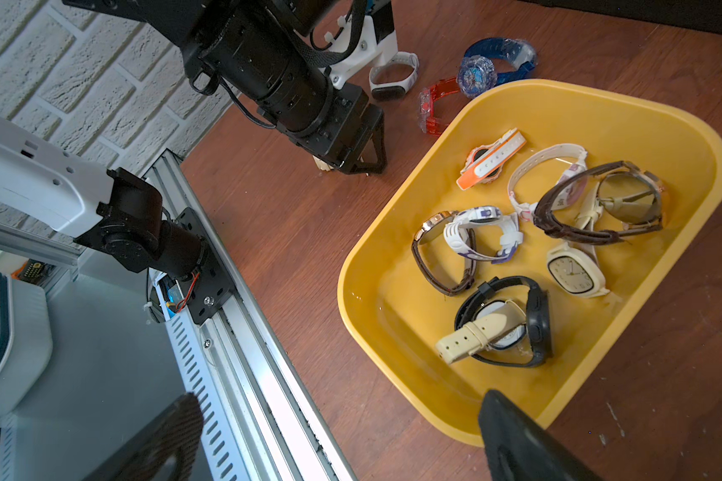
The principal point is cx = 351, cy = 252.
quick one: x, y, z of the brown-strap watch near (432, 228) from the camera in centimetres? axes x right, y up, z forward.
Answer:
8.1, 1.8, 25.9
